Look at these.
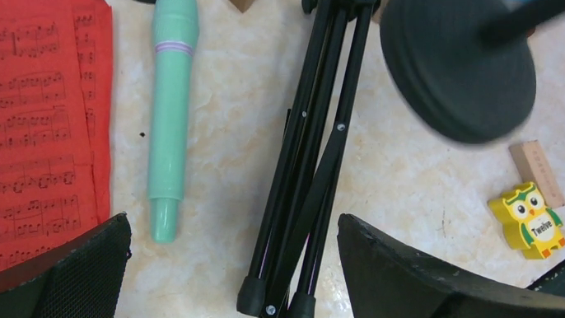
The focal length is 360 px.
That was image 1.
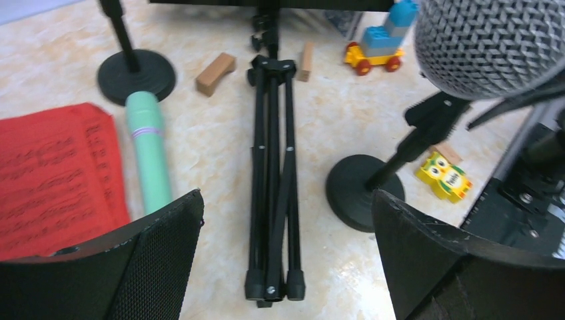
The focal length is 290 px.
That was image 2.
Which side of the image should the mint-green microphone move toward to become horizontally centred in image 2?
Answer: right
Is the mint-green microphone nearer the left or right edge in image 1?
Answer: left
